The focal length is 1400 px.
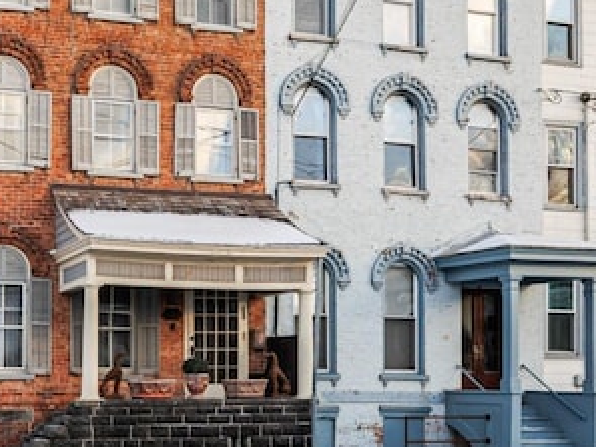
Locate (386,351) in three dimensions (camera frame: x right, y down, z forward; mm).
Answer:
(1614, 2341, 25818)

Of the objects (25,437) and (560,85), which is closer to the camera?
(25,437)

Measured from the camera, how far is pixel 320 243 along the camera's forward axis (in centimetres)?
2242

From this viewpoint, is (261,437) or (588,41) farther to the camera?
(588,41)

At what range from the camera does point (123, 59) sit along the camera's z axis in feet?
77.9

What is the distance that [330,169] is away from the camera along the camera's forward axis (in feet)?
83.7

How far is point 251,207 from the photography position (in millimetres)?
24194

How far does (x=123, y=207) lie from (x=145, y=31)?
10.5 ft

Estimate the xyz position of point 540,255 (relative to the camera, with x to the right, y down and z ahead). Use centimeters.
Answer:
(421, 55, 2439)

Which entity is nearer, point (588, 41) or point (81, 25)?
point (81, 25)

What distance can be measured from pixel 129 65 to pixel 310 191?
4005 millimetres

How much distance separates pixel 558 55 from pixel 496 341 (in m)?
5.82

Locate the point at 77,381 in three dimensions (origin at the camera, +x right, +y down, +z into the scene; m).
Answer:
(-3.59, 2.57, 22.97)

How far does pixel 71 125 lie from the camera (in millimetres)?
23331

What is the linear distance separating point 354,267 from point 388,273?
816mm

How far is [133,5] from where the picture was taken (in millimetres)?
23883

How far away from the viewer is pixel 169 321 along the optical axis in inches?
940

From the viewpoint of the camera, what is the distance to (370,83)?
25.8 metres

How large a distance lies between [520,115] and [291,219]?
5.27 m

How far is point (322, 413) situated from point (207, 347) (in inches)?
94.4

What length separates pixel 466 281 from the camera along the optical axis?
26.0m
